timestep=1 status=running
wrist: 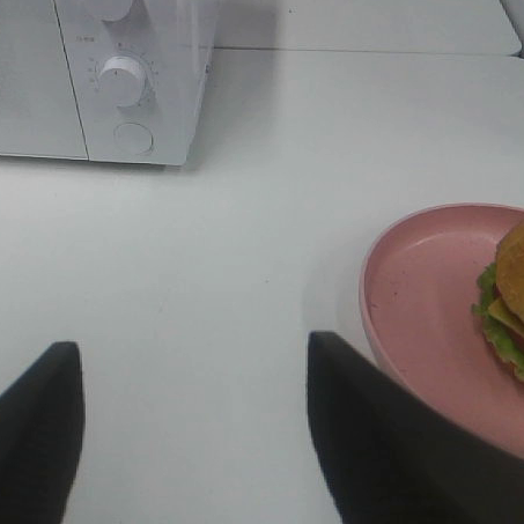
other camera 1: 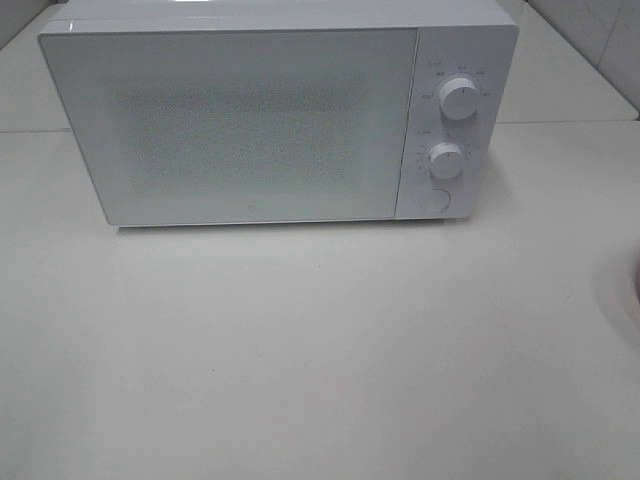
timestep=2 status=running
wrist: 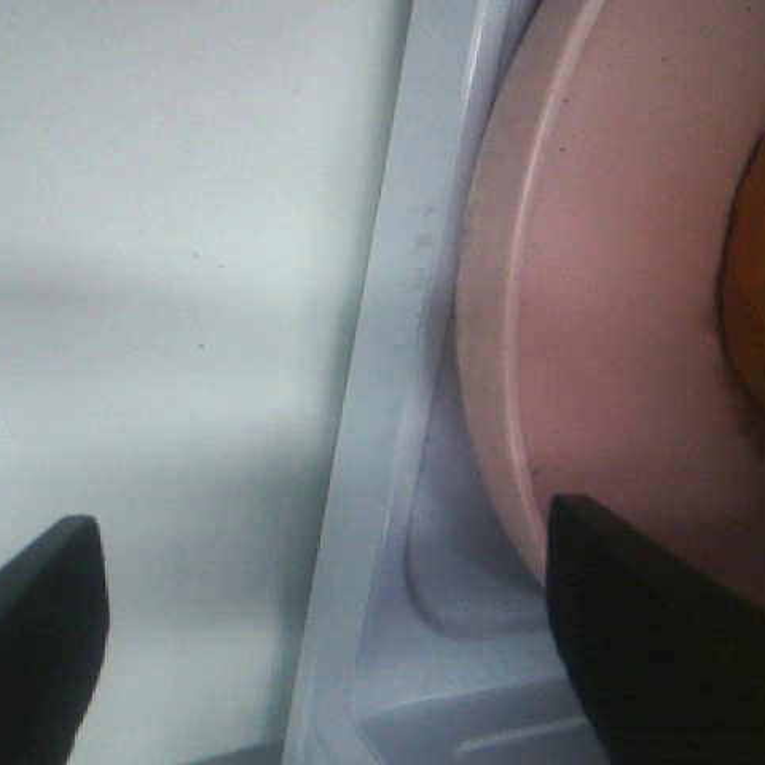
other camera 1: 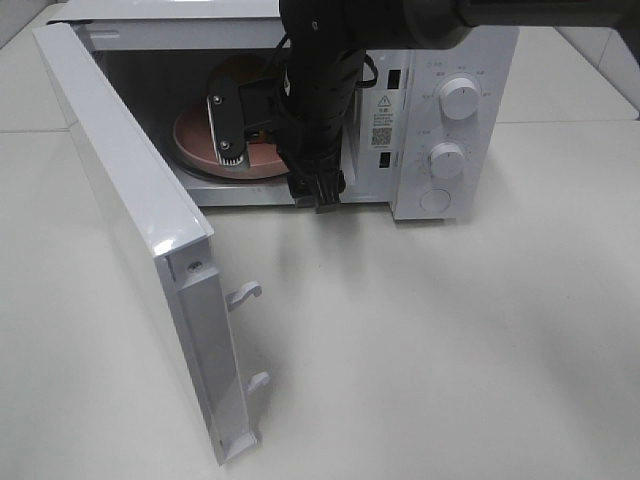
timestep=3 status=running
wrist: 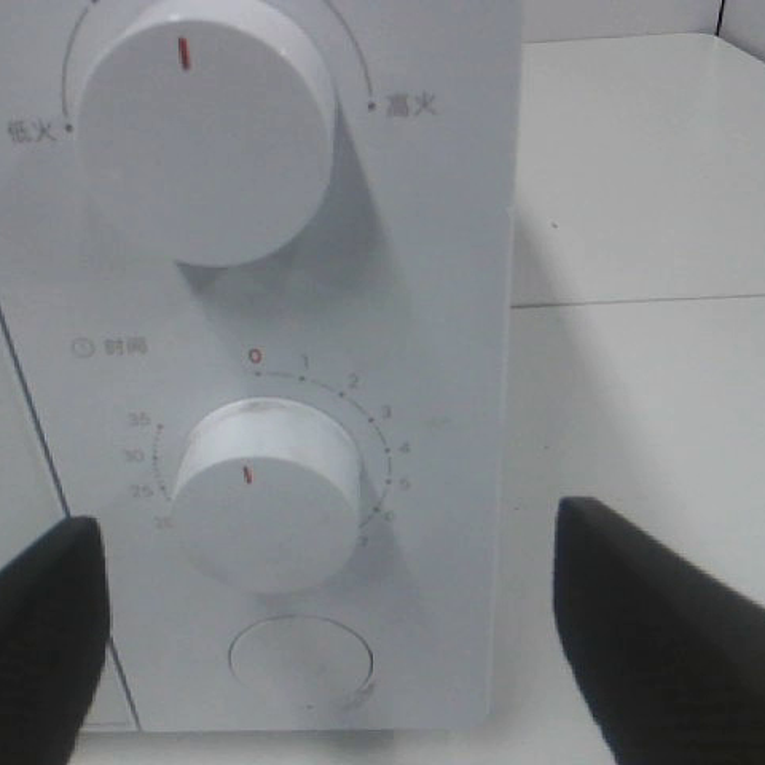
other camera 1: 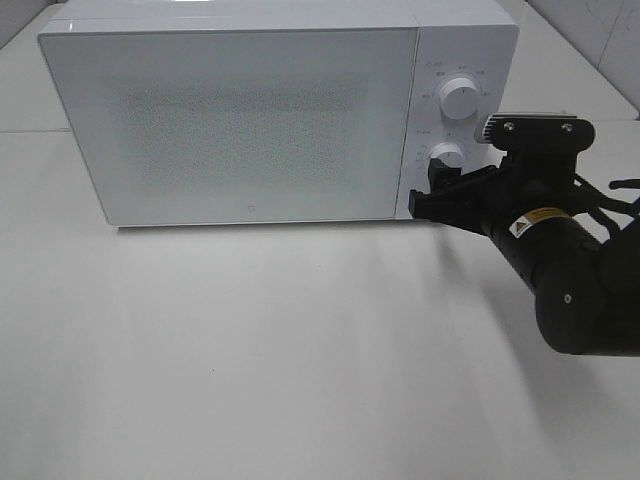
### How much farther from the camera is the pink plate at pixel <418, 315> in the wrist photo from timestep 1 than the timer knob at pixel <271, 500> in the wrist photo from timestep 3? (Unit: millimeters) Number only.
278

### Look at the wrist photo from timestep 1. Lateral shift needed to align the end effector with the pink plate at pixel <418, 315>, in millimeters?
right 173

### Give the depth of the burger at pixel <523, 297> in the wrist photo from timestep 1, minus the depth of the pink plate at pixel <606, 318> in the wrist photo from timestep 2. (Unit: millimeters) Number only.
149

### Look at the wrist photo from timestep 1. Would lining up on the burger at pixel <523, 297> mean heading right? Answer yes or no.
Yes

